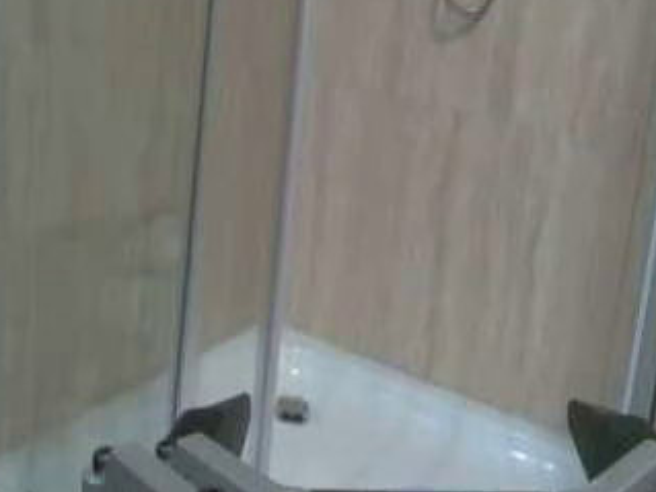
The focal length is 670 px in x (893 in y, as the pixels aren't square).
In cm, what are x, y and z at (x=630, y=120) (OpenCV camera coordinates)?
(56.7, -17.7, 120.8)

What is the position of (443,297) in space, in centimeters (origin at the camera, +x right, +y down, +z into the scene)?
(24.2, 7.7, 138.7)

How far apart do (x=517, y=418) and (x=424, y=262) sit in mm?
300

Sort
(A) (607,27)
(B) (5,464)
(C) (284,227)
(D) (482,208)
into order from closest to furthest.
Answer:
(B) (5,464) → (A) (607,27) → (D) (482,208) → (C) (284,227)

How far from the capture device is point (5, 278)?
907 millimetres

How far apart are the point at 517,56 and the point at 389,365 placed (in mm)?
554

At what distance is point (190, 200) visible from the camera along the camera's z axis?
0.71 m

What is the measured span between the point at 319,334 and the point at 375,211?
0.25 meters

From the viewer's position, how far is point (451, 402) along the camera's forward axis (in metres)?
1.39

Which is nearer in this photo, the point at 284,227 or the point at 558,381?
the point at 558,381

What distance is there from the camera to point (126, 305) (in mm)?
763

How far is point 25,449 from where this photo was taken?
35.69 inches

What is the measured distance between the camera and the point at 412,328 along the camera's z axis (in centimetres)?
142.2

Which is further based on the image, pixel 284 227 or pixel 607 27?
pixel 284 227

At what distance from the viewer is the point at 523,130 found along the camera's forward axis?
129.4cm

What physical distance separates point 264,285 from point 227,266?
14.8 centimetres

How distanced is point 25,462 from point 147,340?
269 mm

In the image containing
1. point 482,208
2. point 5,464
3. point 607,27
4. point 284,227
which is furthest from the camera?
point 284,227

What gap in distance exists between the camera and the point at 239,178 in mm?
1418

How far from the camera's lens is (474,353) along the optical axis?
136.7cm

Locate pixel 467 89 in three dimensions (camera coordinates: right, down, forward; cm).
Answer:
(28.6, -24.0, 133.4)

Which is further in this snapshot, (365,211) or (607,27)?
(365,211)

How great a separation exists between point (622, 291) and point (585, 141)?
0.735ft
